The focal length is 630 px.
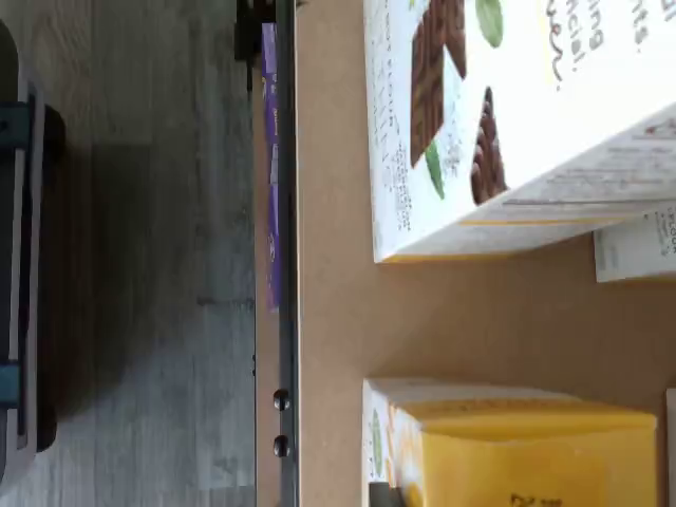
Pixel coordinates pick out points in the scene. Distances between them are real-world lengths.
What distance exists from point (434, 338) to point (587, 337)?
0.064 meters

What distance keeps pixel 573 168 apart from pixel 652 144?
15 mm

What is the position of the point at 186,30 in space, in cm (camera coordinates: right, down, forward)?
(-24.8, -36.3, 99.0)

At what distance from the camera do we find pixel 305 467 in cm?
23.8

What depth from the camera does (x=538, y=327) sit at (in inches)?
10.12

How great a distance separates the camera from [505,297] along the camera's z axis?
0.256 m

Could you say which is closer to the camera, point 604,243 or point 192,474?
point 604,243

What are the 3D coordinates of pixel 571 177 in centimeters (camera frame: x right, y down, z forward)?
(4.0, -1.6, 11.4)

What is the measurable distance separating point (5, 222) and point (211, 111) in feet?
1.433

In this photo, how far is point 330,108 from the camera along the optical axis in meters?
0.255

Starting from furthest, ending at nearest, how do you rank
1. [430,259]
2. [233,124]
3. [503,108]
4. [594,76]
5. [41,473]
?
[233,124], [41,473], [430,259], [503,108], [594,76]

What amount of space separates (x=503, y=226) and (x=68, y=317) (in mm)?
867

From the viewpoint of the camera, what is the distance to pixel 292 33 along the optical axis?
0.268 metres

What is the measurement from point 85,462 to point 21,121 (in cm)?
51.1

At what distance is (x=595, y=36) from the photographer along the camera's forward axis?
0.297 ft

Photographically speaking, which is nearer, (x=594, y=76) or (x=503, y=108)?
(x=594, y=76)

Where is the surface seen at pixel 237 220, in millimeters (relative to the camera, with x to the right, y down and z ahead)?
(-167, -68, 969)

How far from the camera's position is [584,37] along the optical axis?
93mm

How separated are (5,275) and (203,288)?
361mm

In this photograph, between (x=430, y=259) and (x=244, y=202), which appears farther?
(x=244, y=202)

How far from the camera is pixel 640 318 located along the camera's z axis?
0.867 feet

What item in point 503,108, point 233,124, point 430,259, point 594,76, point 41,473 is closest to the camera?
point 594,76

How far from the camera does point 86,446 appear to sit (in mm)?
896
